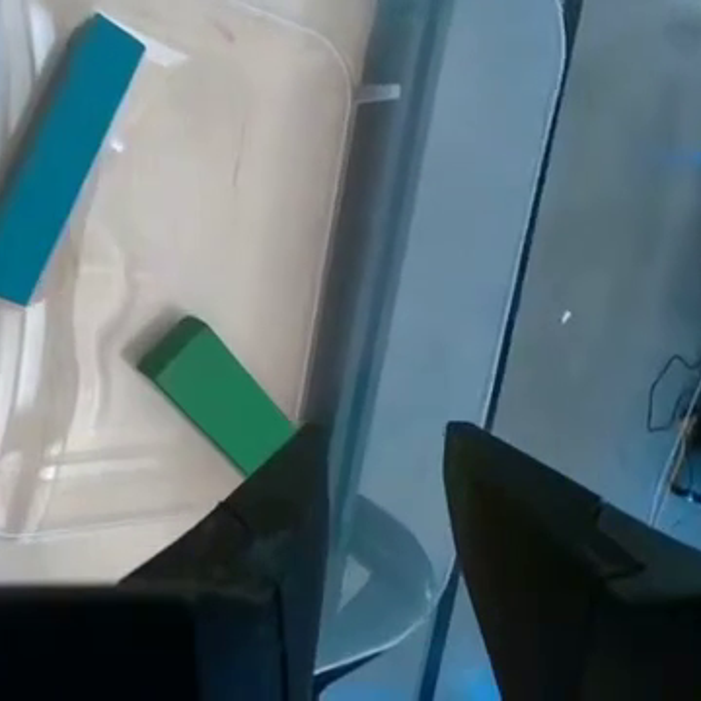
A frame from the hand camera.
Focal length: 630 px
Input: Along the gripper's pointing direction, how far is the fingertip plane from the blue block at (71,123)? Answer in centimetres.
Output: 6.7 cm
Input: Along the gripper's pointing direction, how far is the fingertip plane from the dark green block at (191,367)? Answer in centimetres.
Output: 8.8 cm
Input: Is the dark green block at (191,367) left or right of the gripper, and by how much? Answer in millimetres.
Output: left 51 mm
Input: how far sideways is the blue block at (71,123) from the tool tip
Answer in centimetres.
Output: left 7.2 cm
